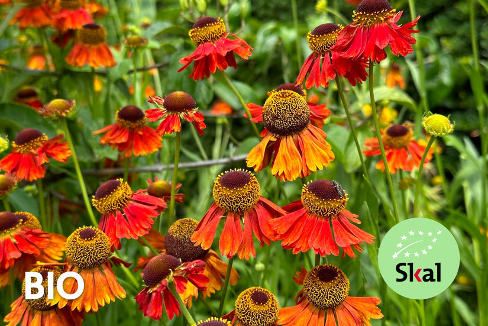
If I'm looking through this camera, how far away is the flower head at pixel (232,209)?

369 mm.

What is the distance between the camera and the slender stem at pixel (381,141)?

359 mm.

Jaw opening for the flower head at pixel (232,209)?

43 mm.

